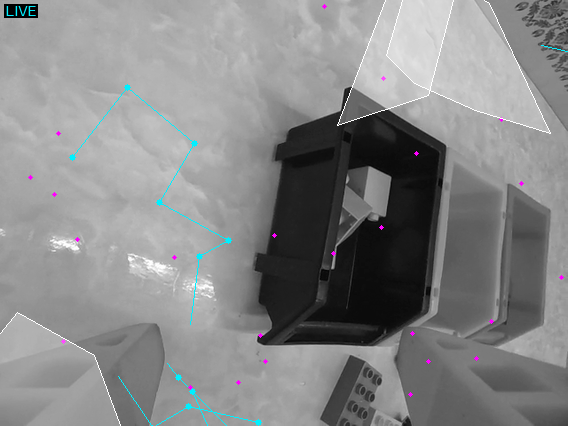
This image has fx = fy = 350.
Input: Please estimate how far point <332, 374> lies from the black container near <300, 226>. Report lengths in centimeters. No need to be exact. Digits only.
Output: 16
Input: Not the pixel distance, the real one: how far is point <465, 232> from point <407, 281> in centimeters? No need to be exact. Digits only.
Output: 14
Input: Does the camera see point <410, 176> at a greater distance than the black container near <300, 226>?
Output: yes
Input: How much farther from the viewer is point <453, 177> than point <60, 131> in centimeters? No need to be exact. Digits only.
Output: 13
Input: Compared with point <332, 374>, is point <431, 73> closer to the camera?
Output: no
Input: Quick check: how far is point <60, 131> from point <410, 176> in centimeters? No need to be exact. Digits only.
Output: 27
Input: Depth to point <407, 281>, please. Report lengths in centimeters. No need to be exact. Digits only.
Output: 29
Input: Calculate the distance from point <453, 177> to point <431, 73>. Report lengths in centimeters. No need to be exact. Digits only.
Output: 16
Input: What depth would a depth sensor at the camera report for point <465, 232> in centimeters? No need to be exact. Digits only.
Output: 38
